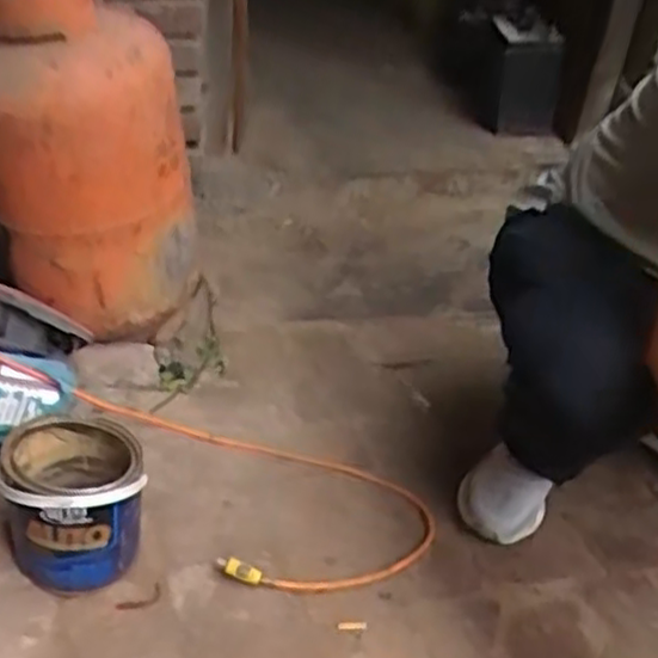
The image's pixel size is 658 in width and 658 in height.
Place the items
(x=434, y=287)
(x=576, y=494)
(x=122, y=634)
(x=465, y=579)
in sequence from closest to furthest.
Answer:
(x=122, y=634), (x=465, y=579), (x=576, y=494), (x=434, y=287)

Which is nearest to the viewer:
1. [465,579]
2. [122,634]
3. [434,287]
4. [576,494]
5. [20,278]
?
[122,634]

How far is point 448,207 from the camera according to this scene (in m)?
1.840

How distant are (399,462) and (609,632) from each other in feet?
1.152

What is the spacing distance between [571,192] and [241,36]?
3.495ft

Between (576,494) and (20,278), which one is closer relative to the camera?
(576,494)

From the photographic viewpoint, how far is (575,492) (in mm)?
1211

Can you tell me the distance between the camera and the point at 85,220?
3.909ft

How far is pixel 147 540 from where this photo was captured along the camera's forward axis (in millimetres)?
1043

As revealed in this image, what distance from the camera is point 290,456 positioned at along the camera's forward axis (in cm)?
122.8

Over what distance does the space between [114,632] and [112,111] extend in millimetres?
661

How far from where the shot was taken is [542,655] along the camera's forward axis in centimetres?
96.1

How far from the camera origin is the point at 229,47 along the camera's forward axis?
1847 mm

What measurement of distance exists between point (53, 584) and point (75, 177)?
0.548 metres

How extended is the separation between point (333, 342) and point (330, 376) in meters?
0.070

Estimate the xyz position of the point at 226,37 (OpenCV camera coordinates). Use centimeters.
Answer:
(-22.5, -61.8, 186.5)

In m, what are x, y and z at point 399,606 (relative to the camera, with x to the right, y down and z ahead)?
(0.083, 0.331, 1.007)

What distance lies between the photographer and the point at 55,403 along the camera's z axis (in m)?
1.151

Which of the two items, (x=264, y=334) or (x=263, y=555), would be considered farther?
(x=264, y=334)

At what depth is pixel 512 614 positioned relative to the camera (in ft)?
3.305

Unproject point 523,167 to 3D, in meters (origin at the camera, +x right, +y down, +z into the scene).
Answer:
(0.369, -0.307, 1.744)

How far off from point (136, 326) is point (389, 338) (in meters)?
0.462
